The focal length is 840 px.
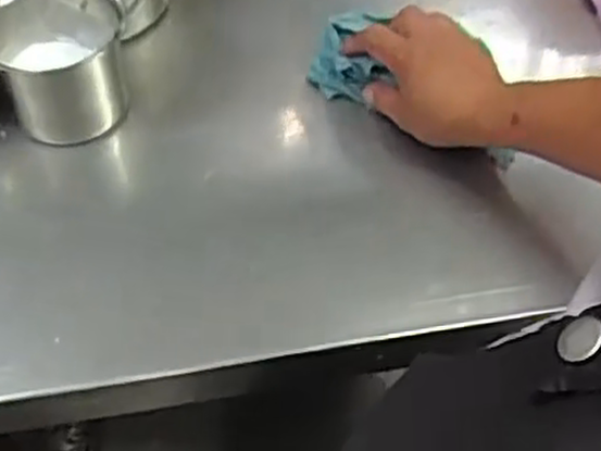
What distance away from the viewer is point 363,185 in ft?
2.215

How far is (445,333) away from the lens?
592 millimetres

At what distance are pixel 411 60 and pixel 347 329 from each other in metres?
0.220

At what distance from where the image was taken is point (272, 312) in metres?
0.592

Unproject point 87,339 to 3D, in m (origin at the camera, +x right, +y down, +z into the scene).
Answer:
(-0.145, 0.078, 0.558)

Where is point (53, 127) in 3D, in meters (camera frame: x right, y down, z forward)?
(-0.202, -0.080, 0.671)

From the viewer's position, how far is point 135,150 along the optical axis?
0.692 metres

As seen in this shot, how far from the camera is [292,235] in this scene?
0.656 meters

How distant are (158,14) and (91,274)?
33.1 centimetres

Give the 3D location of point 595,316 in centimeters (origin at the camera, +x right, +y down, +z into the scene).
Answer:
(8.6, 2.7, 25.4)

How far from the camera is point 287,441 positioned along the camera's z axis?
2.794ft

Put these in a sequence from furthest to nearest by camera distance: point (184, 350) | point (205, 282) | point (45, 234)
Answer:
point (45, 234) → point (205, 282) → point (184, 350)

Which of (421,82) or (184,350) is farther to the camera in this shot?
(421,82)

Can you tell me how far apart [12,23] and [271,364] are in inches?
14.11

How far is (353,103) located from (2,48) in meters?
0.301

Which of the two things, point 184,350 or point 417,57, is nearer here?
point 184,350

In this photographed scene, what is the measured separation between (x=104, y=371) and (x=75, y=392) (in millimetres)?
25

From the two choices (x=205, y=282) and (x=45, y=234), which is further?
(x=45, y=234)

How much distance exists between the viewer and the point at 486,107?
62.1cm

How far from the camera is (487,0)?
2.713 feet

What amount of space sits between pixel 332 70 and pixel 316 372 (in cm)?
27.5

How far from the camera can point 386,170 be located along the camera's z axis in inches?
26.76

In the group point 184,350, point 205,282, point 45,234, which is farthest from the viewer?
point 45,234
